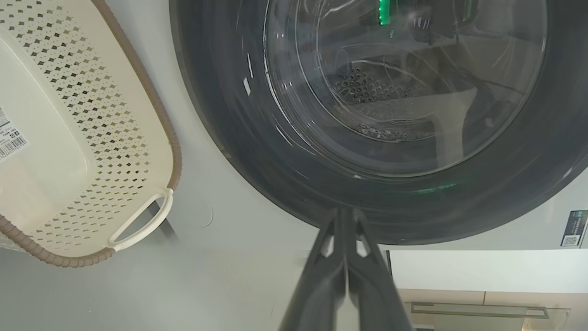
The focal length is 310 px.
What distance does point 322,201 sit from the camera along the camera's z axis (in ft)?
1.37

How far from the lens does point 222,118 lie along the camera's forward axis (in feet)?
1.28

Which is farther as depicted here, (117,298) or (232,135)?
(117,298)

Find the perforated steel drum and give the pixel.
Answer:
(370, 89)

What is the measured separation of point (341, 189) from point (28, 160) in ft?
1.37

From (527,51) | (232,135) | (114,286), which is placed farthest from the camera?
(114,286)

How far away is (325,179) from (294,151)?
2.23 inches

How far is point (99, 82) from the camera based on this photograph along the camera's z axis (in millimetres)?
419

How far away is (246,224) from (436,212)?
286 millimetres

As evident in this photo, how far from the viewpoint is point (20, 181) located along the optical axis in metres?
0.44

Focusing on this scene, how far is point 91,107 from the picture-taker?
1.423 feet

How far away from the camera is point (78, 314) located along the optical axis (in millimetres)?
491

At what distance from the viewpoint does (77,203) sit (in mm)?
472

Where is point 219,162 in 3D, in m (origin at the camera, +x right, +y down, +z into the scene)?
(-0.101, -0.004, 0.451)

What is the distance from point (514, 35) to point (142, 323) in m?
0.73

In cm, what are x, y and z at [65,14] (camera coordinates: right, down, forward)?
(-24.6, -16.3, 36.7)

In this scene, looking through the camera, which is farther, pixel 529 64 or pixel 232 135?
pixel 232 135

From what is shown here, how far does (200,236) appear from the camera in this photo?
54.0 centimetres
